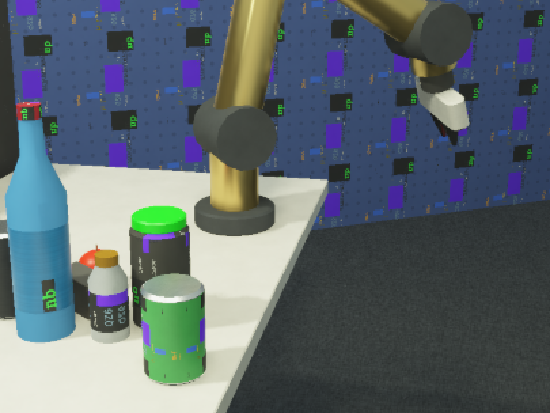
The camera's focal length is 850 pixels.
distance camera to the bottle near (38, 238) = 103 centimetres
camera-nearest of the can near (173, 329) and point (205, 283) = the can near (173, 329)
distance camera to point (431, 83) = 155 centimetres
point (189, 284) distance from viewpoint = 98 centimetres
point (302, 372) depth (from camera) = 281 centimetres
